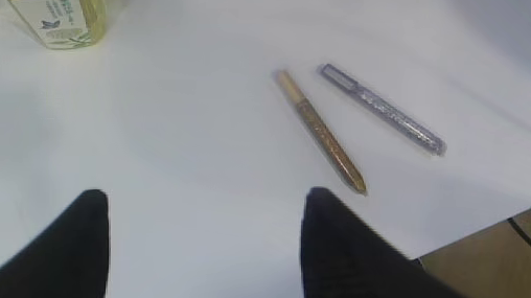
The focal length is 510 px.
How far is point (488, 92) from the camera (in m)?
0.481
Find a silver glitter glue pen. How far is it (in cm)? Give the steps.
Location: (369, 99)
Edges: (321, 67), (445, 152)
Size in pixels = sqrt((445 - 321)^2 + (152 - 67)^2) = 150 px
Physical size ≈ 13.1 cm
Distance = focal length * physical size / size in pixels = 510 * 13.1 / 150 = 44.5 cm
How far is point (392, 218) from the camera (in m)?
0.451
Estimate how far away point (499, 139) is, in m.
0.472
